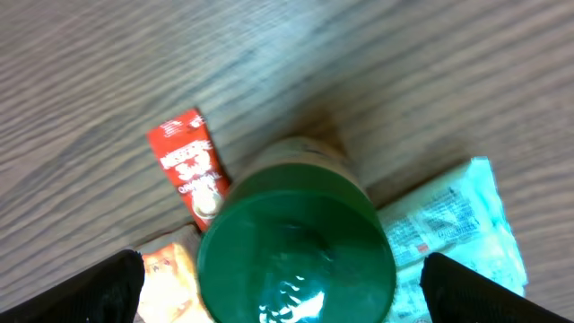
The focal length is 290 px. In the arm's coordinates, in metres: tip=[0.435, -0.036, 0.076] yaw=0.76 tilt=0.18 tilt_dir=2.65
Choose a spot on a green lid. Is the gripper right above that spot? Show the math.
Green lid: pixel (296, 263)
Where the gripper would land: (284, 267)
Gap right in the image ≈ 0.004 m
Gap up in the image ≈ 0.006 m
Image right, in the arm's axes = (cos(yaw), sin(yaw)) = (cos(0.76), sin(0.76)) = (0.725, 0.689)
Image up, in the arm's axes = (-sin(yaw), cos(yaw)) = (-0.689, 0.725)
Move = gap right * image right + gap up * image up = 0.004 * (0.725, 0.689) + 0.006 * (-0.689, 0.725) = (-0.001, 0.007) m
Goal = tip + move = (0.435, -0.036) + (-0.001, 0.007) = (0.434, -0.029) m
Distance to move = sqrt((-0.001)^2 + 0.007^2) = 0.007 m
Lined up (within 0.02 m)? 0.007 < 0.02, so yes
